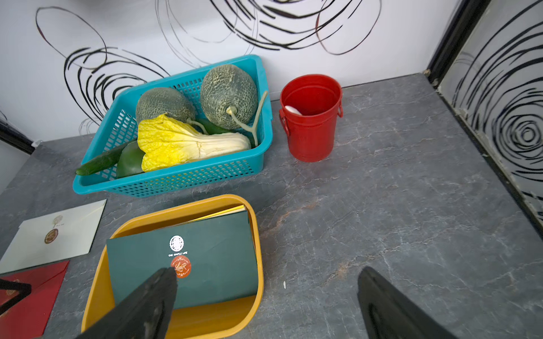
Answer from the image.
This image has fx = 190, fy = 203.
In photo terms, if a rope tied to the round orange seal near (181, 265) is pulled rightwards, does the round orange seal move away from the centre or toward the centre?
toward the centre
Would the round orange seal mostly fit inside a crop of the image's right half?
no
